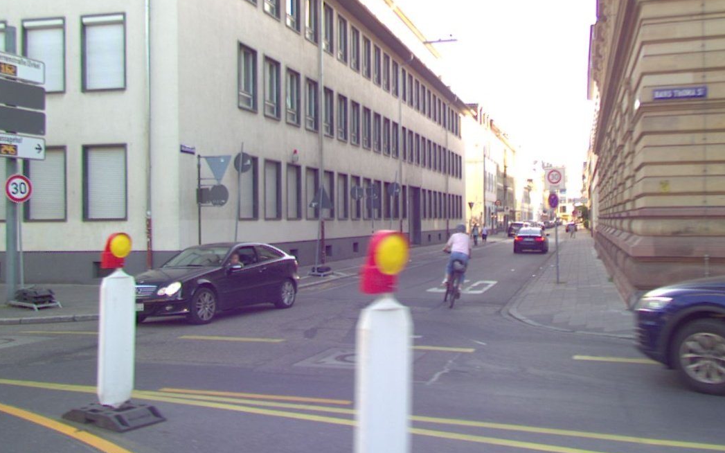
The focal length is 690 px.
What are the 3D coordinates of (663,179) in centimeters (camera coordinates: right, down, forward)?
(539, -82, 1211)

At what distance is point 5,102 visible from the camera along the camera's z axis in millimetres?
19697

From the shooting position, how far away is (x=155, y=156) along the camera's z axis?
1879cm

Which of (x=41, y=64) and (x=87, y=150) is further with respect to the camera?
(x=87, y=150)

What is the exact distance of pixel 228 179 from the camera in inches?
839

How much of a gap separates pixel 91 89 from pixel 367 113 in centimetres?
1785

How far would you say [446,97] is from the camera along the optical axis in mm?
54669

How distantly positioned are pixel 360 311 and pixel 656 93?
6596 mm

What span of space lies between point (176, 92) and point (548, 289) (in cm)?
1087

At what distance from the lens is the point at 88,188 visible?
19.4m

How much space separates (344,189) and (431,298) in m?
17.2

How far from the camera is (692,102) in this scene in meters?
12.0

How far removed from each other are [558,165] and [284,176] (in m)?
10.4

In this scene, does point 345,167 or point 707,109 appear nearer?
point 707,109

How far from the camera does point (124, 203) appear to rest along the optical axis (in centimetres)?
1901

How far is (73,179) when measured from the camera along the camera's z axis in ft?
63.5

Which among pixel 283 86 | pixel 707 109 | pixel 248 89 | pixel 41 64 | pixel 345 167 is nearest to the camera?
pixel 707 109

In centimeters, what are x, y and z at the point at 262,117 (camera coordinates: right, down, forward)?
(-338, -359, 2352)

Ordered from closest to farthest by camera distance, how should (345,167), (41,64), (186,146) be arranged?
(41,64) < (186,146) < (345,167)

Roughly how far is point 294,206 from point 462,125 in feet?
128

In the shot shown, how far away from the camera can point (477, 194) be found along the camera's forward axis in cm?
7480

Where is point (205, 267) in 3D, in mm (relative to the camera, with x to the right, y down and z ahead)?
(-2773, 699, 12408)

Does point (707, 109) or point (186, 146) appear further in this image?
point (186, 146)
